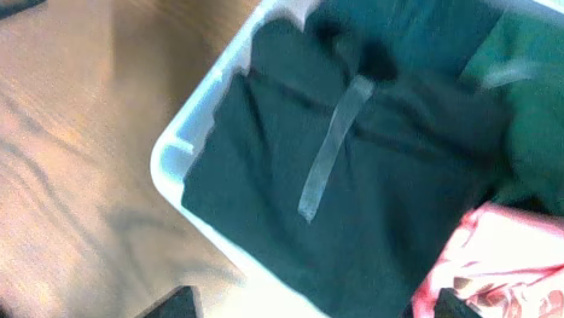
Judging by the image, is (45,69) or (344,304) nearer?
(344,304)

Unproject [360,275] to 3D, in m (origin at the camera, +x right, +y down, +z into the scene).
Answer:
(0.044, 0.064, 0.212)

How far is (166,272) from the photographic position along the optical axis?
16.16 inches

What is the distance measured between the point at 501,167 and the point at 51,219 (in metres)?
0.485

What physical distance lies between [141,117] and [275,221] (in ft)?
0.954

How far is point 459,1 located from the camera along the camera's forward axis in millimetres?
252

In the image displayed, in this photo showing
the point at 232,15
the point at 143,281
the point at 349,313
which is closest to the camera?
the point at 349,313

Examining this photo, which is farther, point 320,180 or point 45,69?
point 45,69

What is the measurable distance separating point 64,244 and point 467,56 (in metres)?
0.461

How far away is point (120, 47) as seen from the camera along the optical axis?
50.7 cm

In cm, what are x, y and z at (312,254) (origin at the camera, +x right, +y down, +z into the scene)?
(1.8, 5.6, 22.9)

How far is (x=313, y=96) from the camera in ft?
0.763

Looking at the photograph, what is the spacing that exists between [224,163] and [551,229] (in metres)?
0.189

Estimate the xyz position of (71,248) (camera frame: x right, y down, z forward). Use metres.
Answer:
(-0.238, 0.102, 0.462)

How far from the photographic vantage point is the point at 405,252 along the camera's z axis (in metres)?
0.201

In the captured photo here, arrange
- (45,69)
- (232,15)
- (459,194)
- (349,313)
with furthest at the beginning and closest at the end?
1. (45,69)
2. (232,15)
3. (349,313)
4. (459,194)

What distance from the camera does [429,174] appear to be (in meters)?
0.200

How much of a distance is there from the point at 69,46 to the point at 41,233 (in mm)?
241

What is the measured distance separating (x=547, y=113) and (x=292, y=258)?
0.164m

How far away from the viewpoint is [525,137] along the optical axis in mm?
197

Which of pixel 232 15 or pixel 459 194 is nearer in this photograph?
pixel 459 194

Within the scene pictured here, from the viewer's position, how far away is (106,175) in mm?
467

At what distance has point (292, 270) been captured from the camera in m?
0.232
